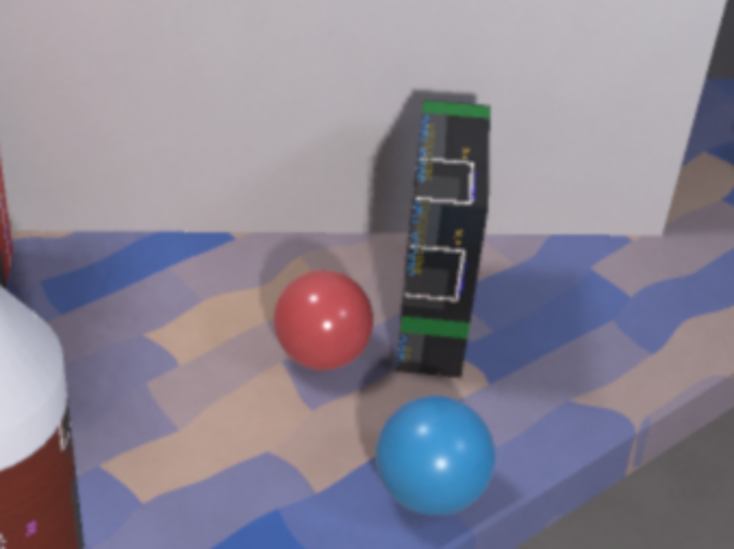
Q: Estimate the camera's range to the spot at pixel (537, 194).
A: Depth: 24.5 inches.
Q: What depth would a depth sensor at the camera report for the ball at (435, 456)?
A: 19.0 inches.
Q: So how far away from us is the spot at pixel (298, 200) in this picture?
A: About 24.2 inches from the camera.
